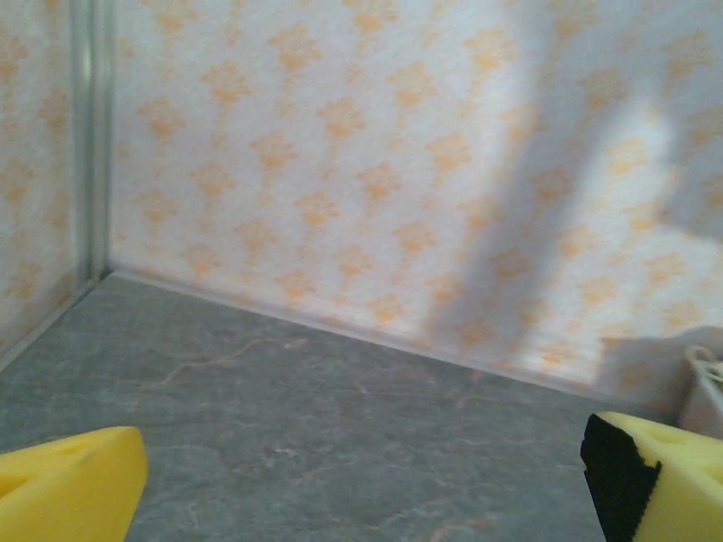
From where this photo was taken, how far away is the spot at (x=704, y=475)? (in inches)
Roughly 2.5 inches.
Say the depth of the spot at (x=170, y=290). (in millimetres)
It's 621 millimetres away.
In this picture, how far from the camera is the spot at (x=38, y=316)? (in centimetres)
52.4 centimetres, roughly.
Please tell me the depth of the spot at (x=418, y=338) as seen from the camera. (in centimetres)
Its depth is about 70.1 centimetres.
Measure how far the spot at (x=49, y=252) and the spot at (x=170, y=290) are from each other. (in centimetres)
Straight line: 15.0 centimetres.
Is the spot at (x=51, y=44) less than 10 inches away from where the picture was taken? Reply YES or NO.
NO
